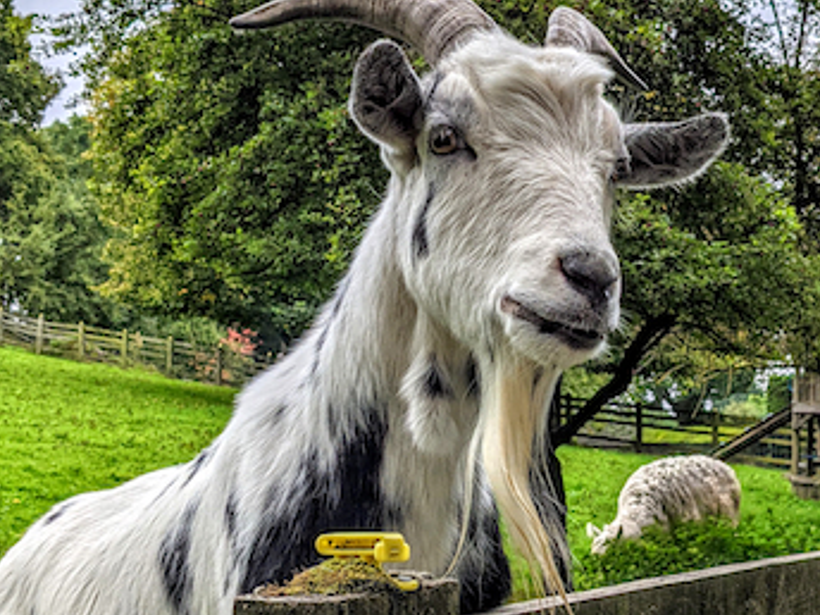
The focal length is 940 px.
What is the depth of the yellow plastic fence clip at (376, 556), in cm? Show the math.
Edge pixels: (316, 538), (419, 583)
Actual size ≈ 13.7 cm
Apparent size = sqrt((419 - 316)^2 + (583 - 538)^2) = 112 px
Distance from the camera = focal length * actual size / apparent size = 940 * 13.7 / 112 = 115.0 cm
